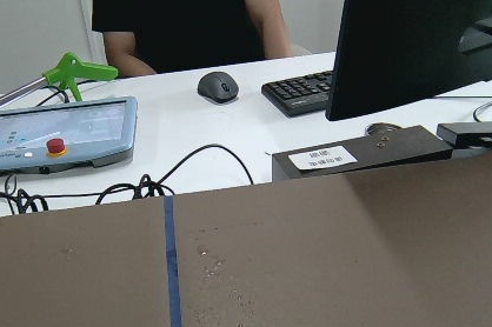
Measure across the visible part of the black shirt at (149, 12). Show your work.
Actual size: about 42.1 cm
Edges: (93, 12), (246, 12)
Size in the image = 246 - 93 = 153 px
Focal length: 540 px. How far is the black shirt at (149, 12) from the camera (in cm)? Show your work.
Distance from the camera = focal length * actual size / size in the image = 540 * 42.1 / 153 = 148.6 cm
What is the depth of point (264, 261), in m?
0.527
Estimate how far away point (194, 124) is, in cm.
102.0
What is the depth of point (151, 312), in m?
0.485
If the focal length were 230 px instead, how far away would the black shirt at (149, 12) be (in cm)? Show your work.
Distance from the camera = focal length * actual size / size in the image = 230 * 42.1 / 153 = 63.3 cm
